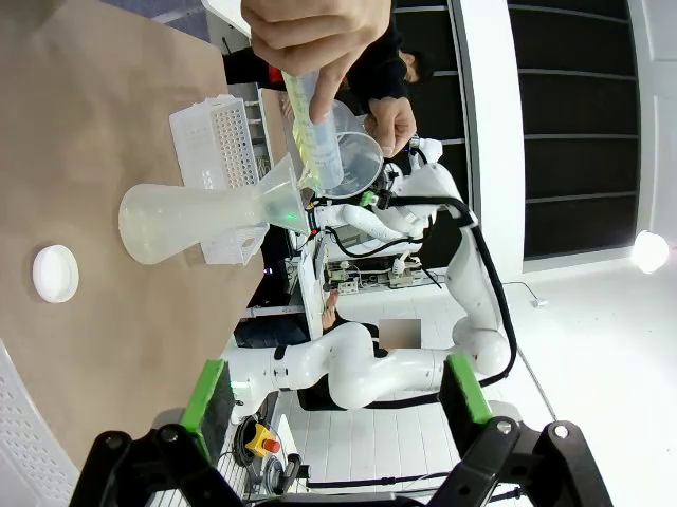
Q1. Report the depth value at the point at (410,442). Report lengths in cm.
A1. 296 cm.

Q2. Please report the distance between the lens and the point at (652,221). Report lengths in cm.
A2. That's 410 cm.

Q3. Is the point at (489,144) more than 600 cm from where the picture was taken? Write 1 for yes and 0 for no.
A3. 0

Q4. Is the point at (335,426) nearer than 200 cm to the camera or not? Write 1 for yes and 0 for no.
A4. 0

